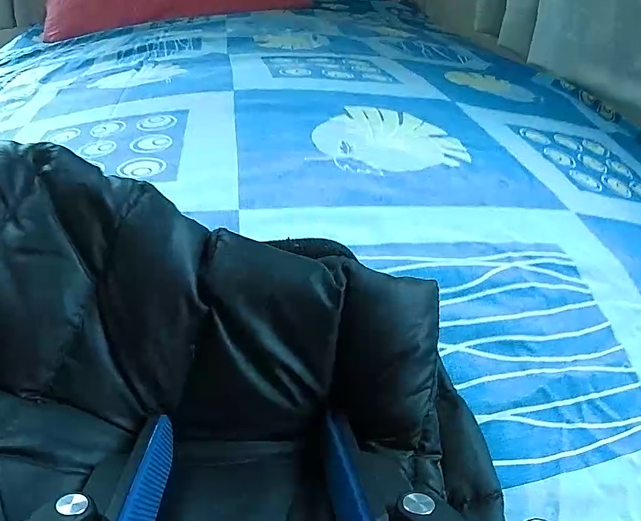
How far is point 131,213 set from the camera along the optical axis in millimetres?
110

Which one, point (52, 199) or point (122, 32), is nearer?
point (52, 199)

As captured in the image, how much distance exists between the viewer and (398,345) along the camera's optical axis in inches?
4.25

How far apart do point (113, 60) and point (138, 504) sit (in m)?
0.730

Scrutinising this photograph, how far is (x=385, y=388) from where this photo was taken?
0.106 m

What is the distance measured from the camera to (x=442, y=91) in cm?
48.3

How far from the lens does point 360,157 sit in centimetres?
31.7

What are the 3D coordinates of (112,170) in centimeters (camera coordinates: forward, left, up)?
(28.9, 15.3, 7.3)

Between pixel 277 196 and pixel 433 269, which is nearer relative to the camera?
pixel 433 269

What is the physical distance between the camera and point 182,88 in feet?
1.436

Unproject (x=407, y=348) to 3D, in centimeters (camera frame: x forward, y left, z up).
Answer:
(10.8, -2.3, -2.2)

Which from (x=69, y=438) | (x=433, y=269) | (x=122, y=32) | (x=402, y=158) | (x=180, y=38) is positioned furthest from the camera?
(x=122, y=32)

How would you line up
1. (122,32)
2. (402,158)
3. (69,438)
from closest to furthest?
1. (69,438)
2. (402,158)
3. (122,32)

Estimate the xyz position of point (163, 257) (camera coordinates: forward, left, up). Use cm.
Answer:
(10.7, 4.1, 0.2)

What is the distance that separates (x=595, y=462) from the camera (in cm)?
13.8

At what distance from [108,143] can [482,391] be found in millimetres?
336

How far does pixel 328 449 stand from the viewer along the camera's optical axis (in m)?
0.100

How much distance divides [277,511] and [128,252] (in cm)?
8.0

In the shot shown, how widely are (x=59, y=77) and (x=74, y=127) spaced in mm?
305

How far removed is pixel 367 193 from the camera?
277 millimetres

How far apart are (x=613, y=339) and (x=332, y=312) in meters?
0.184

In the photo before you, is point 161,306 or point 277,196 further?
point 277,196

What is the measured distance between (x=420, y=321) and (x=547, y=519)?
0.100 metres
